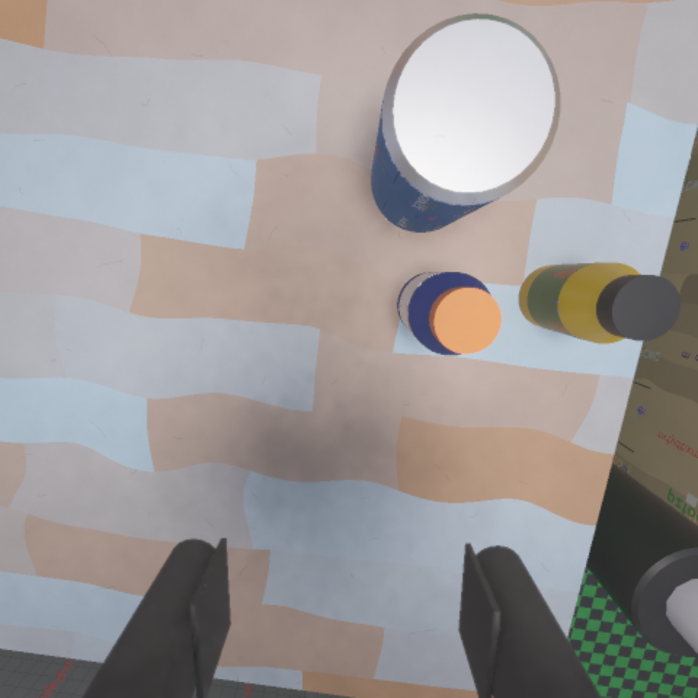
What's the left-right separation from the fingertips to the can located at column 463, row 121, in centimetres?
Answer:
right 4.2 centimetres
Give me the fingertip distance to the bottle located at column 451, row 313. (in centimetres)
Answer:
12.6 centimetres
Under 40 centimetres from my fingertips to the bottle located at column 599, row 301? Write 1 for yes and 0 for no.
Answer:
1
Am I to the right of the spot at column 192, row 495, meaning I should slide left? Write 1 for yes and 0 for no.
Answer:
1
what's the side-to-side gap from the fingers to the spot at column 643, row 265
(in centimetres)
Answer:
right 19.5 centimetres
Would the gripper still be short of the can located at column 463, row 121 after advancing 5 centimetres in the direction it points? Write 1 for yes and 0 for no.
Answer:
1
